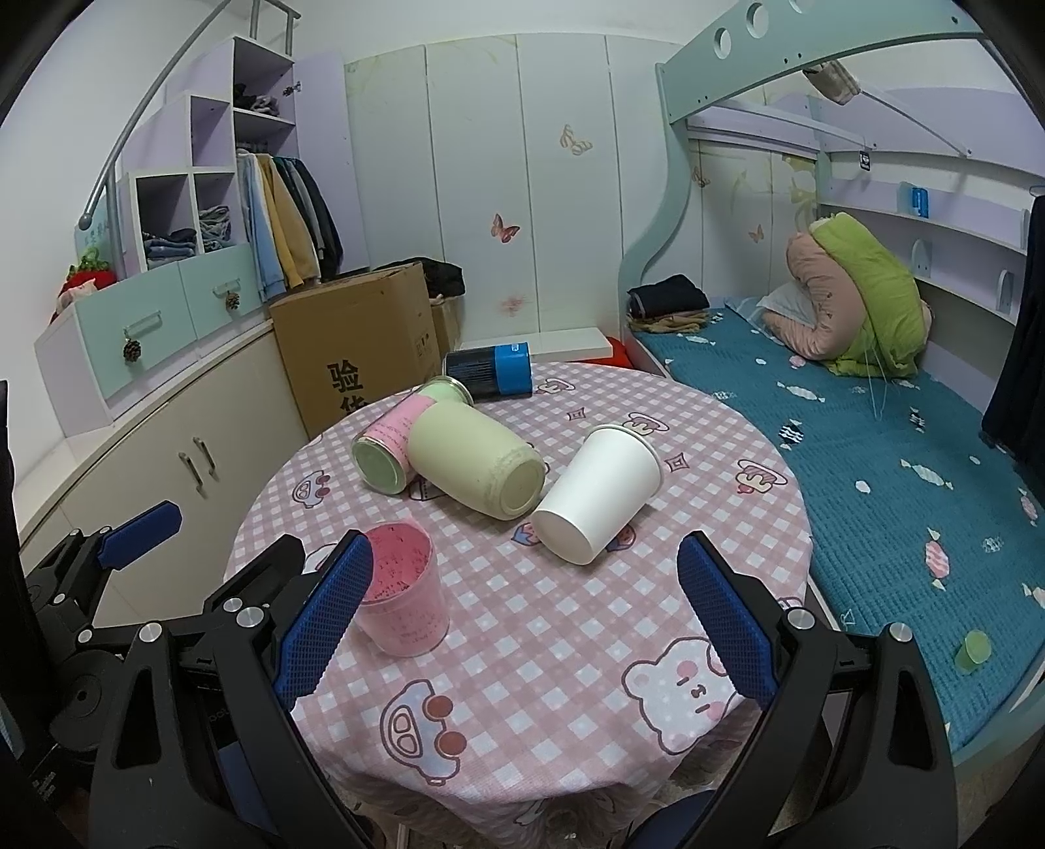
In terms of distance to the camera, between the white paper cup at (614, 473) and the pink plastic cup at (404, 614) the larger belongs to the white paper cup.
The distance separating the pink plastic cup at (404, 614) and the white paper cup at (614, 473) is roughly 165 mm.
In real life, the white paper cup at (614, 473) is about 104 mm long.
From the image, the width of the white paper cup at (614, 473) is estimated at 58 mm.
